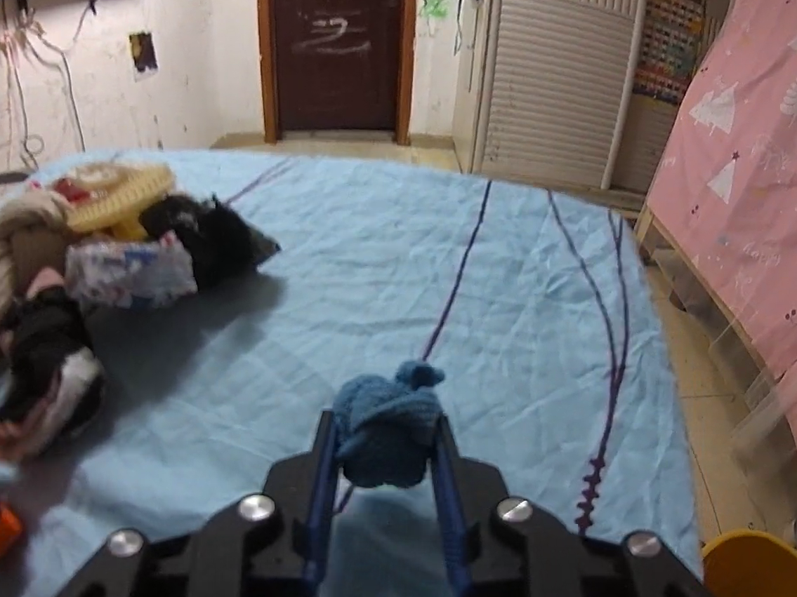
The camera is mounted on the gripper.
Question: Does the blue cloth ball stretch wider than 0.051 metres?
(A) Yes
(B) No
Answer: (B) No

Question: So which is further, the blue cloth ball or the blue-sheeted bed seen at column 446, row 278?
(A) the blue-sheeted bed
(B) the blue cloth ball
Answer: (A) the blue-sheeted bed

